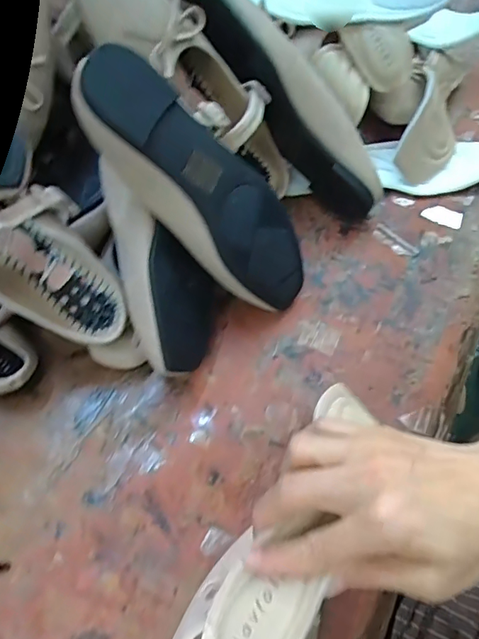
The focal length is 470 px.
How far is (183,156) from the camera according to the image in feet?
1.134

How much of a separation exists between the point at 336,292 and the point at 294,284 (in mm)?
50

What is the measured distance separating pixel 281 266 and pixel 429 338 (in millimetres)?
149

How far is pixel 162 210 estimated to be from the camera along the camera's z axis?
362 millimetres

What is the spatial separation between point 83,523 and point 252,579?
154mm

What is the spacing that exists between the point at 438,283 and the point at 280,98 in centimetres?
22.6

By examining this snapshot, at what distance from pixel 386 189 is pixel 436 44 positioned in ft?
0.680

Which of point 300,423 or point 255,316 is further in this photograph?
point 255,316

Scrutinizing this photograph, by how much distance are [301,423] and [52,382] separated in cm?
21.6

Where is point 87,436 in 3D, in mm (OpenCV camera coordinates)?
(-124, 95, 384)

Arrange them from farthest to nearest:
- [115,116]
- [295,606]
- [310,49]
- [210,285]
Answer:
[310,49], [210,285], [115,116], [295,606]

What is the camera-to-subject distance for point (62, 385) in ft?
1.338

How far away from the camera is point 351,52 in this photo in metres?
0.482

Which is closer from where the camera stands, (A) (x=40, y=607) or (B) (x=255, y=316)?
(A) (x=40, y=607)

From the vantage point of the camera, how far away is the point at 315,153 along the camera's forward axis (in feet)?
1.450

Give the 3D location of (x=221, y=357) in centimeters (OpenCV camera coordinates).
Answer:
(-1.6, 3.3, 41.6)

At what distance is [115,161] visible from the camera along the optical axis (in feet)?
1.117

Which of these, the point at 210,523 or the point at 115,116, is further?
the point at 210,523

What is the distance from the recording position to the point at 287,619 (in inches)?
9.57

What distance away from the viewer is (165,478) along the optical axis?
366mm

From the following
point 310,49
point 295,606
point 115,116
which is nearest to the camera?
point 295,606

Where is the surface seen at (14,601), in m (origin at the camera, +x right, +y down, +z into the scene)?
(-0.156, 0.196, 0.328)

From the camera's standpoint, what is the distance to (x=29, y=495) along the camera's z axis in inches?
14.23
